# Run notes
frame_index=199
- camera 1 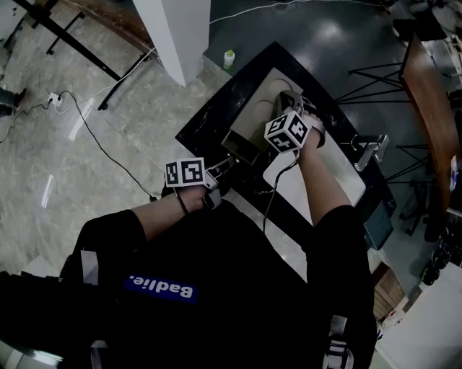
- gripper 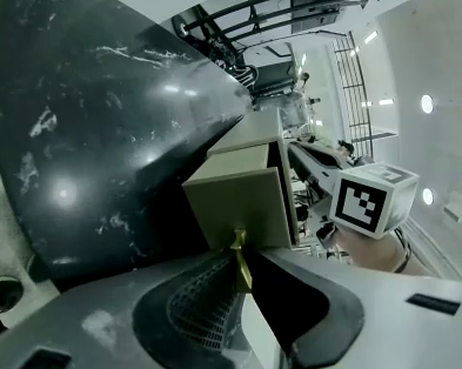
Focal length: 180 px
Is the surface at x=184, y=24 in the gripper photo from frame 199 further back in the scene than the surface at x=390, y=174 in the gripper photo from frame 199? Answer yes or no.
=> Yes
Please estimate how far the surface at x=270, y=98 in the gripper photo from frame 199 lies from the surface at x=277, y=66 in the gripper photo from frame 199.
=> 545 millimetres
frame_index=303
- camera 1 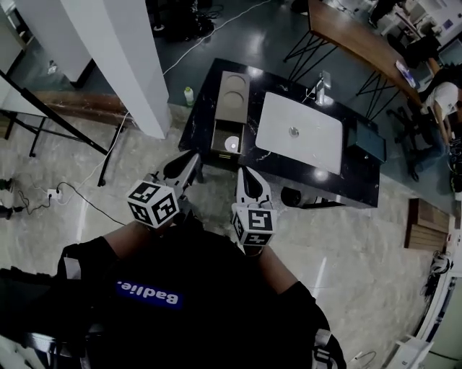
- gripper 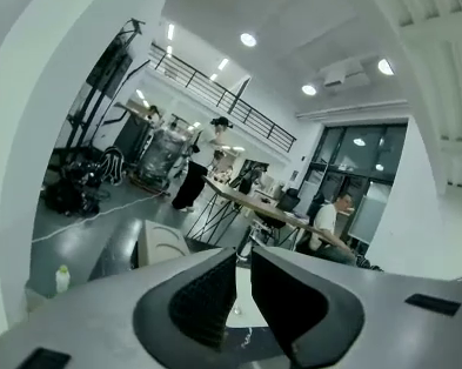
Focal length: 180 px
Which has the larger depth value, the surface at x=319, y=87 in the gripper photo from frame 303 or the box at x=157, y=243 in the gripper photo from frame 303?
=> The surface at x=319, y=87 in the gripper photo from frame 303
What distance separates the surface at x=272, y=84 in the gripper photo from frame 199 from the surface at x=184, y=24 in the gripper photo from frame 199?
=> 1907 millimetres
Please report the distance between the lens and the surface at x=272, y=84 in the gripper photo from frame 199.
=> 2634 millimetres
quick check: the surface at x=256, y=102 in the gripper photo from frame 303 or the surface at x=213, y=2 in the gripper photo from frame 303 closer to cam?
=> The surface at x=213, y=2 in the gripper photo from frame 303
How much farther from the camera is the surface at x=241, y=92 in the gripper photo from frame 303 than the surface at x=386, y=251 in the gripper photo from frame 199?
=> 6219 millimetres
